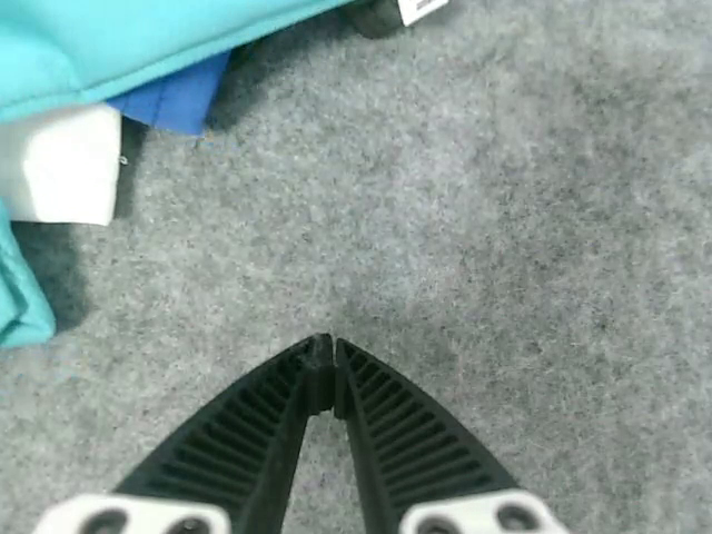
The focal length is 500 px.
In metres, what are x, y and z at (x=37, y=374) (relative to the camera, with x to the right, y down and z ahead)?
(-0.087, 0.028, 0.133)

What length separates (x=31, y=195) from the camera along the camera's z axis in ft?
0.421

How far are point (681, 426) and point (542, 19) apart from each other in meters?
0.122

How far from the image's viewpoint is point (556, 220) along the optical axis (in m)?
0.142

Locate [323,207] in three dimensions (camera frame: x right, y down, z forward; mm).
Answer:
(-12, -17, 140)

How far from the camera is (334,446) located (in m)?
0.135

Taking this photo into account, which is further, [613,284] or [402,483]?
[613,284]

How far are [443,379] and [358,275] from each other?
0.037 metres

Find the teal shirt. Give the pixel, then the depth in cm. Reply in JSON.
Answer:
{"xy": [134, 40], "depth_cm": 10.7}

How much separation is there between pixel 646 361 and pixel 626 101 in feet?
0.243

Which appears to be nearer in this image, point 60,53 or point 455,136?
point 60,53

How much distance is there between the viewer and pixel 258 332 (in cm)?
13.6

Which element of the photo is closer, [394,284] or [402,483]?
[402,483]

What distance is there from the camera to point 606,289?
5.55 inches

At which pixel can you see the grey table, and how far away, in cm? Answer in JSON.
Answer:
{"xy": [523, 223], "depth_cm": 14.2}

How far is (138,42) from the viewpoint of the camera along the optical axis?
0.352 feet

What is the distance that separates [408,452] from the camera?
0.088 m

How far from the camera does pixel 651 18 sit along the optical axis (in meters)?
0.148

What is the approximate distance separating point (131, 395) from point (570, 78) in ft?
0.494
